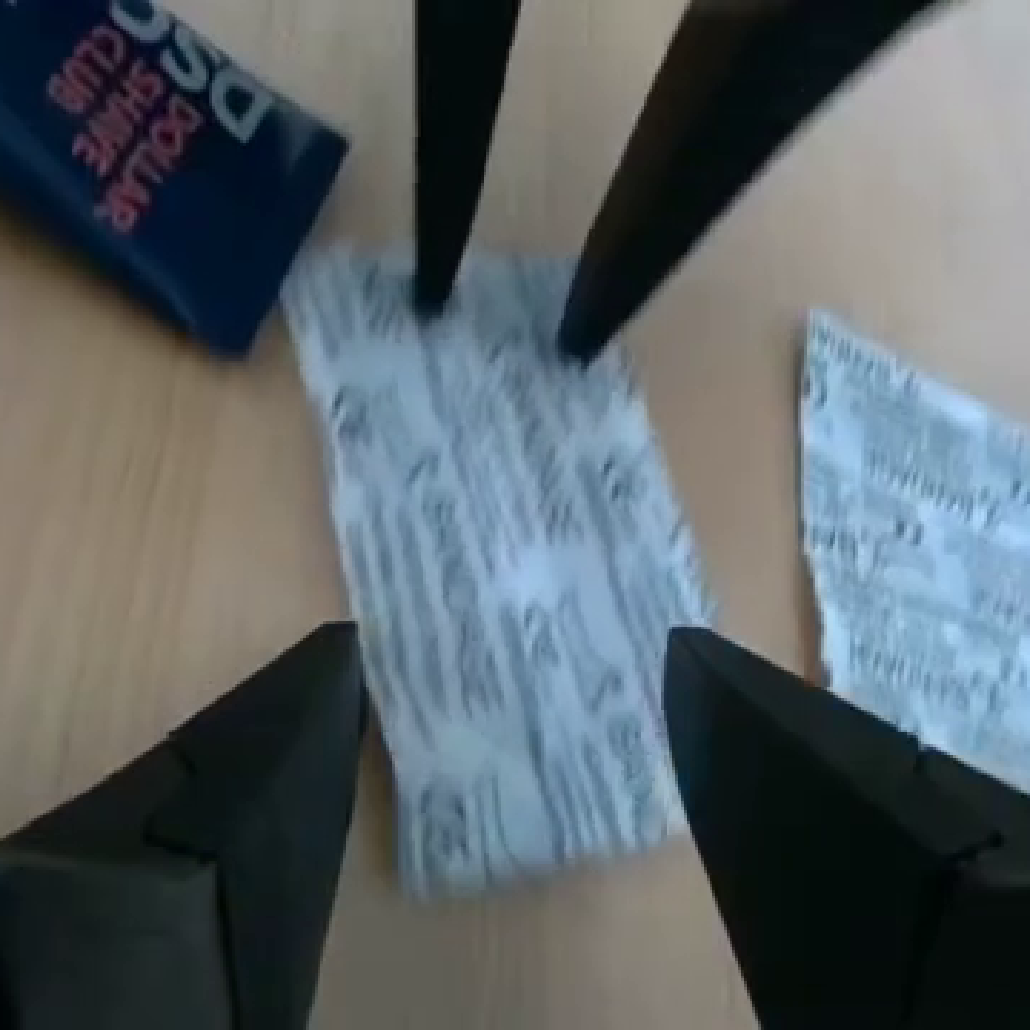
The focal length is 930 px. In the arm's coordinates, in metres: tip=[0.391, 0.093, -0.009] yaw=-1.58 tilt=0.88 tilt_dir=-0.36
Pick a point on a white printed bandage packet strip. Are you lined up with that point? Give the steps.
White printed bandage packet strip: pixel (504, 504)
Where the gripper would land, going straight down: (486, 688)
Offset right in the image ≈ 0.004 m
Offset up in the image ≈ 0.026 m
Image right, in the arm's axes = (cos(yaw), sin(yaw)) = (cos(-1.58), sin(-1.58)) = (-0.009, -1.000)
Image up, in the arm's axes = (-sin(yaw), cos(yaw)) = (1.000, -0.009)
Move = offset right · image right + offset up · image up = 0.004 · (-0.009, -1.000) + 0.026 · (1.000, -0.009) = (0.026, -0.004) m
Target = tip + move = (0.391, 0.093) + (0.026, -0.004) = (0.417, 0.089) m
Distance to move = √(0.026² + (-0.004)²) = 0.026 m
Lined up (within 0.02 m)? 0.026 ≥ 0.02, so no
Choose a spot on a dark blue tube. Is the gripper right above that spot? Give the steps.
Dark blue tube: pixel (72, 95)
Where the gripper would land, going straight down: (486, 688)
Offset right in the image ≈ -0.061 m
Offset up in the image ≈ 0.063 m
Image right, in the arm's axes = (cos(yaw), sin(yaw)) = (cos(-1.58), sin(-1.58)) = (-0.009, -1.000)
Image up, in the arm's axes = (-sin(yaw), cos(yaw)) = (1.000, -0.009)
Move = offset right · image right + offset up · image up = -0.061 · (-0.009, -1.000) + 0.063 · (1.000, -0.009) = (0.064, 0.060) m
Target = tip + move = (0.391, 0.093) + (0.064, 0.060) = (0.455, 0.153) m
Distance to move = √(0.064² + 0.060²) = 0.088 m
Lined up (within 0.02 m)? 0.088 ≥ 0.02, so no
